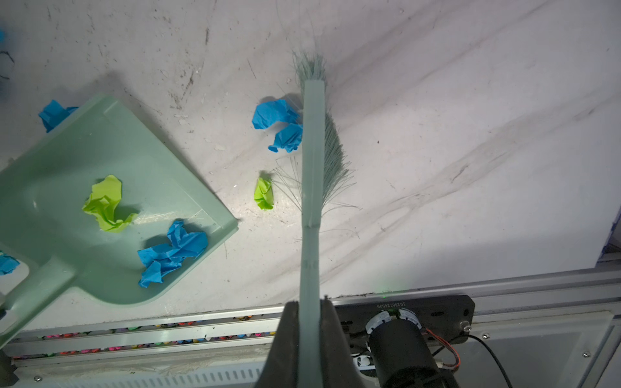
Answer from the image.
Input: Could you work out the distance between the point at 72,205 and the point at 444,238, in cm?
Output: Best guess: 36.7 cm.
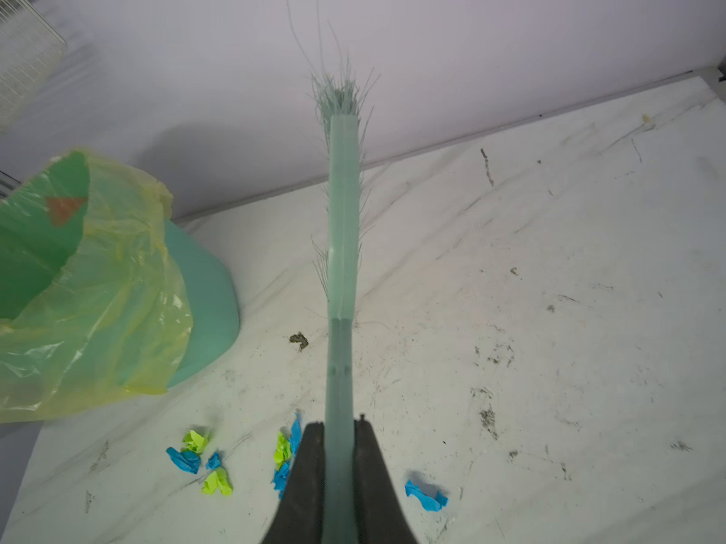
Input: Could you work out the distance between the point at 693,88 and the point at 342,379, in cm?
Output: Best guess: 62.2 cm.
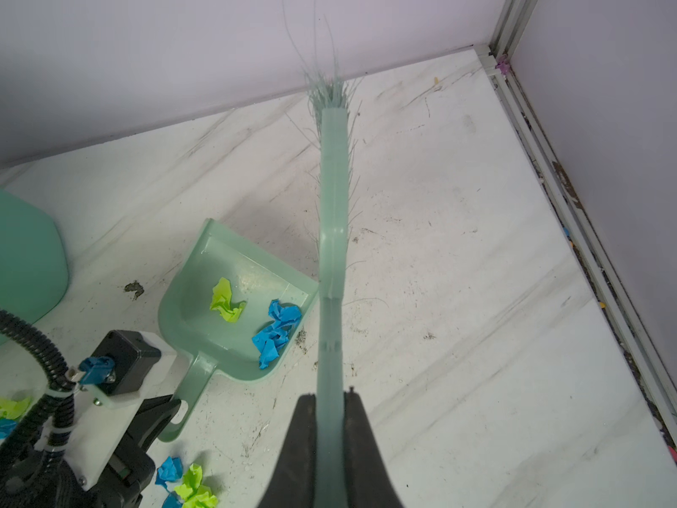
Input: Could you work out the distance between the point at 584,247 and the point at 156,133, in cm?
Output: Best guess: 67.7 cm.
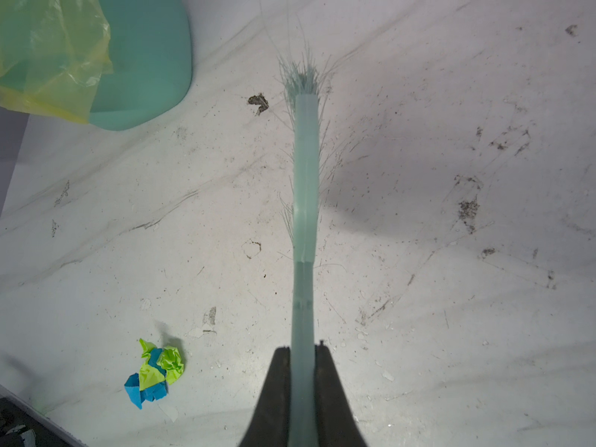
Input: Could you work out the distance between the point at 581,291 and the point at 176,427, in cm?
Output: Best guess: 39.8 cm.
